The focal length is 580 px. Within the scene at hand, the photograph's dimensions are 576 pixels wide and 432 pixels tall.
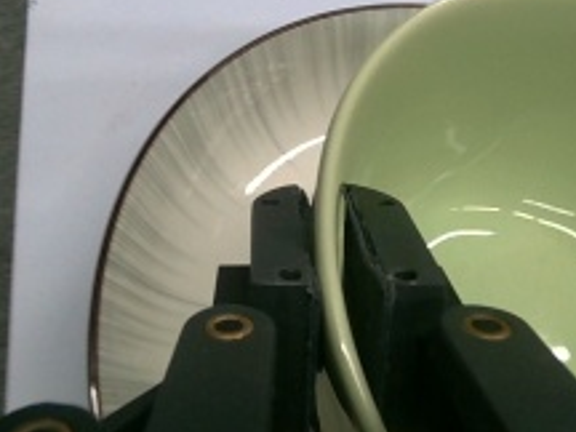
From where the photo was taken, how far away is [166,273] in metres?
0.127

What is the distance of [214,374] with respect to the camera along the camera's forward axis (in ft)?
0.204

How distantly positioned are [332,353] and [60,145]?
0.111m

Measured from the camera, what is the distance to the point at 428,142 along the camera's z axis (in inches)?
4.92

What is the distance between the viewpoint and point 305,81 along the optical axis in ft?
0.515

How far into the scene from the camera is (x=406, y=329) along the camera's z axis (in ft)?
0.242

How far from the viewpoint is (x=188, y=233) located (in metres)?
0.135

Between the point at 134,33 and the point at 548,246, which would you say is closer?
the point at 548,246

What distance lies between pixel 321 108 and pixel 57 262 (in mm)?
81

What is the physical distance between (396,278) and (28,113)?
124 mm

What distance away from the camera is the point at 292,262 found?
7.9 centimetres

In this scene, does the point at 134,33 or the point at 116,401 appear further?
the point at 134,33

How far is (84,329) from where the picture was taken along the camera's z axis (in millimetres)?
135

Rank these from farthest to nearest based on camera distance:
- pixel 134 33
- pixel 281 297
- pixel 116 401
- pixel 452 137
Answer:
pixel 134 33 → pixel 452 137 → pixel 116 401 → pixel 281 297

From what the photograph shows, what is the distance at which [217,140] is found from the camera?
141 mm

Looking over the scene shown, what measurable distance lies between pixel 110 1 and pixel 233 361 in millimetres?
152

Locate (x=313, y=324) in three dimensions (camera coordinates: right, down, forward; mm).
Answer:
(3, 14, 76)

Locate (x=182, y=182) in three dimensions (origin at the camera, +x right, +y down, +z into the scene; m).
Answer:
(-0.024, -0.008, 0.133)

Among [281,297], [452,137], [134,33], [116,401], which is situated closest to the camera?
[281,297]

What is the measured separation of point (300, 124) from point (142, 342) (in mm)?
74

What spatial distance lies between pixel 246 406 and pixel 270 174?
101 millimetres

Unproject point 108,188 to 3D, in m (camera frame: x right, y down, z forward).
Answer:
(-0.048, -0.007, 0.151)

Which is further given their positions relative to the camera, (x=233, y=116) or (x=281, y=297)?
(x=233, y=116)
